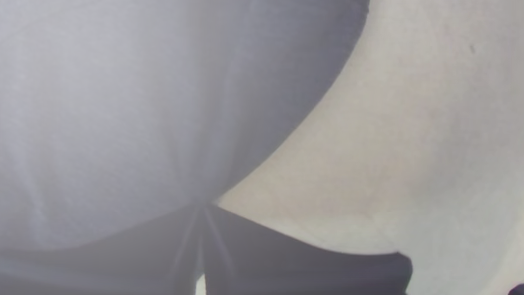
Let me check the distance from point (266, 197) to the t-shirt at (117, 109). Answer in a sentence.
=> My estimate is 6.3 cm.
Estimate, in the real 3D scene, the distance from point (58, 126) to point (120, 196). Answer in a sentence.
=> That's roughly 3.8 cm.
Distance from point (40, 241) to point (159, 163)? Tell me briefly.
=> Best guess: 8.5 cm.
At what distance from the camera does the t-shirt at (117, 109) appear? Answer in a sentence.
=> I'd estimate 9.5 cm.
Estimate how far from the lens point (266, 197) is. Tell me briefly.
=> About 11.1 cm from the camera.
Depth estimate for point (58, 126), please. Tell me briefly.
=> Maybe 9.6 cm.
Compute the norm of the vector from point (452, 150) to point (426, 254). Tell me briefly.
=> About 5.3 cm.
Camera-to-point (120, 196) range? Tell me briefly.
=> 10.5 cm from the camera.
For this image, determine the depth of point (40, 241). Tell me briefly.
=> Depth: 11.4 cm.
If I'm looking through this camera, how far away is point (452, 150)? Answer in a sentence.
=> Its depth is about 10.6 cm.
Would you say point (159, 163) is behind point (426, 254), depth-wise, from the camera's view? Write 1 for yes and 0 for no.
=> 0
